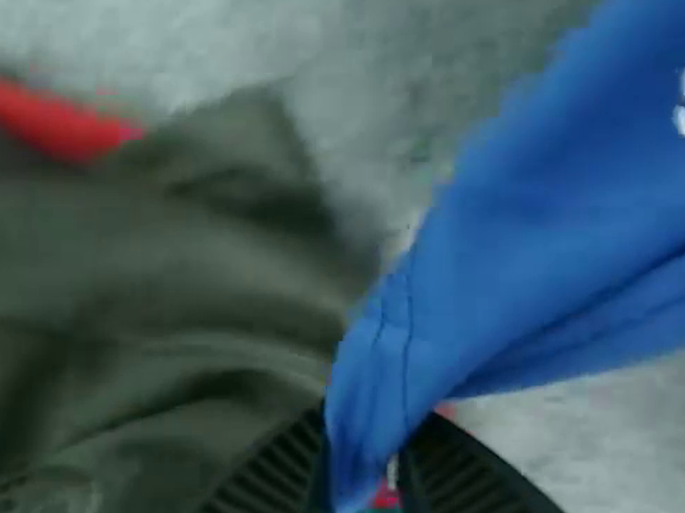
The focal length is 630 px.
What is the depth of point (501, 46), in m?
0.166
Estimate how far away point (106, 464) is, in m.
0.129
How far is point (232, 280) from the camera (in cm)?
15.2
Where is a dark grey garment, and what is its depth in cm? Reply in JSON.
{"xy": [129, 311], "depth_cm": 14.3}
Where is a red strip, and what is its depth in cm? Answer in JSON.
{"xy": [48, 119], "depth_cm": 16.9}
